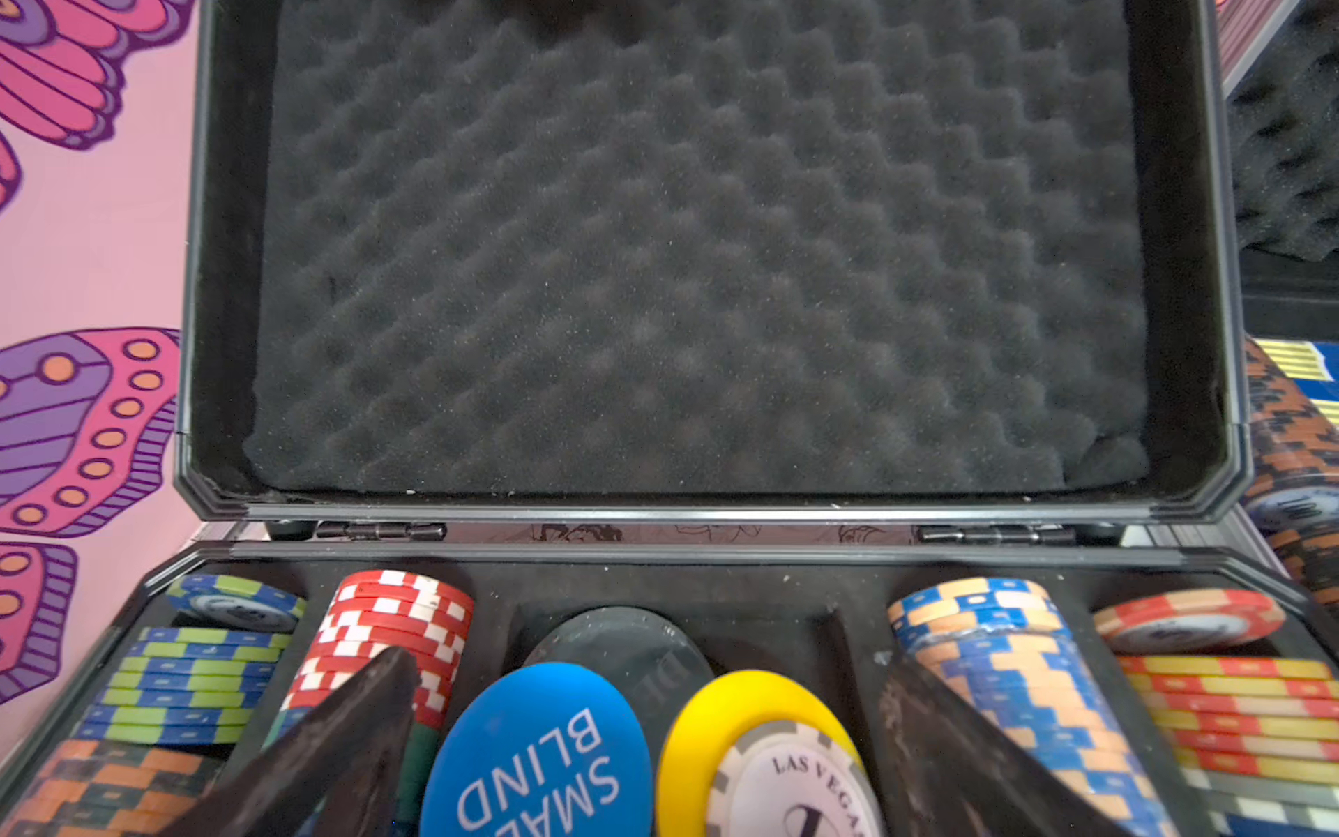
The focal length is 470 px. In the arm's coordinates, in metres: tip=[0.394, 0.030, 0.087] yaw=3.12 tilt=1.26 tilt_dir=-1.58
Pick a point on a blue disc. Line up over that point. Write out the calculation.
Blue disc: at (535, 754)
Going straight down, the gripper lands at: (654, 719)
Offset right in the image ≈ -0.026 m
Offset up in the image ≈ -0.009 m
Image right, in the arm's axes = (cos(yaw), sin(yaw)) = (cos(3.12), sin(3.12)) = (-1.000, 0.022)
Image up, in the arm's axes = (-sin(yaw), cos(yaw)) = (-0.022, -1.000)
Move = offset right × image right + offset up × image up = -0.026 × (-1.000, 0.022) + (-0.009) × (-0.022, -1.000) = (0.026, 0.008) m
Target = tip + move = (0.394, 0.030) + (0.026, 0.008) = (0.420, 0.038) m
Distance to move = √(0.026² + 0.008²) = 0.027 m
Lined up before the move (within 0.02 m)? 0.027 ≥ 0.02, so no
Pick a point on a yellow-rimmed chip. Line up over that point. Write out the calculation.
Yellow-rimmed chip: at (775, 768)
Going straight down, the gripper lands at: (654, 719)
Offset right in the image ≈ 0.026 m
Offset up in the image ≈ -0.011 m
Image right, in the arm's axes = (cos(yaw), sin(yaw)) = (cos(3.12), sin(3.12)) = (-1.000, 0.022)
Image up, in the arm's axes = (-sin(yaw), cos(yaw)) = (-0.022, -1.000)
Move = offset right × image right + offset up × image up = 0.026 × (-1.000, 0.022) + (-0.011) × (-0.022, -1.000) = (-0.026, 0.012) m
Target = tip + move = (0.394, 0.030) + (-0.026, 0.012) = (0.368, 0.042) m
Distance to move = √((-0.026)² + 0.012²) = 0.029 m
Lined up before the move (within 0.02 m)? 0.029 ≥ 0.02, so no
